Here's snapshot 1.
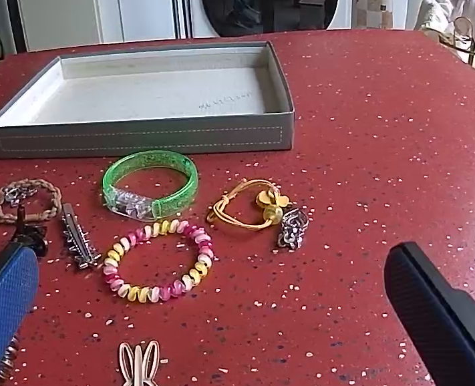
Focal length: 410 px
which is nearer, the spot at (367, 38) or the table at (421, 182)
table at (421, 182)
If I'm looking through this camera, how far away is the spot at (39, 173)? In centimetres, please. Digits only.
34.2
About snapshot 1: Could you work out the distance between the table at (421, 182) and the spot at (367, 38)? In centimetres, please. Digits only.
39.4
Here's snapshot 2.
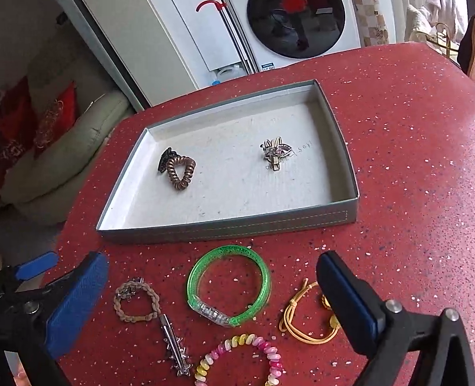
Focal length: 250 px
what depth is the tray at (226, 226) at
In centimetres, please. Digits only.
22.2
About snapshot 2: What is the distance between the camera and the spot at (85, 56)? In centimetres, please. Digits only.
112.0
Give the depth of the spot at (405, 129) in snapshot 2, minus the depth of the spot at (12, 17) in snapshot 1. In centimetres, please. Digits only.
-82.4
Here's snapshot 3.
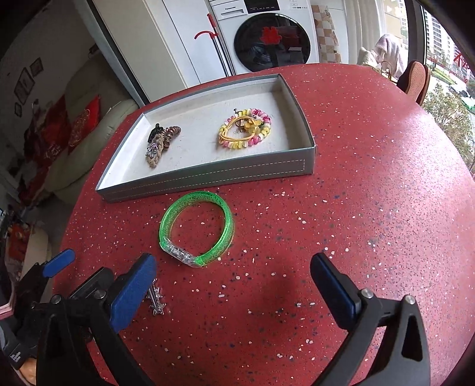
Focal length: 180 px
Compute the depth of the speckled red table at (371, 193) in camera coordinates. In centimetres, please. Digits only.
14.1
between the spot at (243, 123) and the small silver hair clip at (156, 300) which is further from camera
spot at (243, 123)
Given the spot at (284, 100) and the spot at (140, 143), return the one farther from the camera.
spot at (140, 143)
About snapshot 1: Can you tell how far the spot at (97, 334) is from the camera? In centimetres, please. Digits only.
21.3
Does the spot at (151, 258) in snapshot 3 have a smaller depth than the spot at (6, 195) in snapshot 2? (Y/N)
Y.
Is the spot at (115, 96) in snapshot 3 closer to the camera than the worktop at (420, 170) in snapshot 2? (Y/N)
N.
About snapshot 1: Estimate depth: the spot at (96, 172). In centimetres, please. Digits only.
34.1
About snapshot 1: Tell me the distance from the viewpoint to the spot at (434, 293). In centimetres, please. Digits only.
8.6
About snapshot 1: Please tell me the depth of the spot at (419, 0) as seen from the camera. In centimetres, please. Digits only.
122.4
